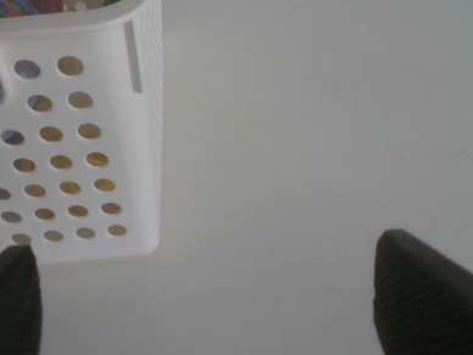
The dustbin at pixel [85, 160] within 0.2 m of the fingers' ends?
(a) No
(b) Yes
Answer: b
